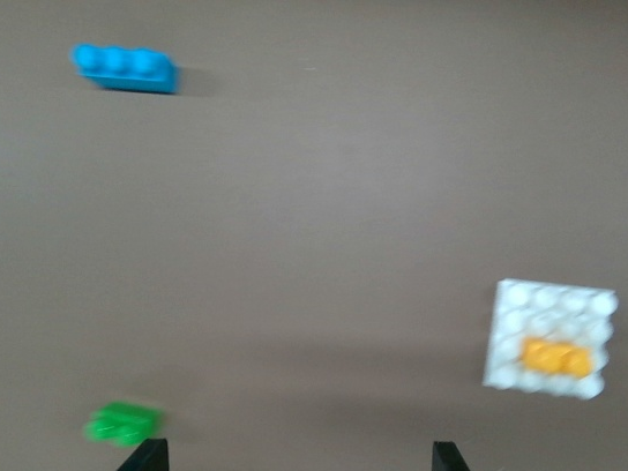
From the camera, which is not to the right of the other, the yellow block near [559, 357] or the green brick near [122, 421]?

the green brick

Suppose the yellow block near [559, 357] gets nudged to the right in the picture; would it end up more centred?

no

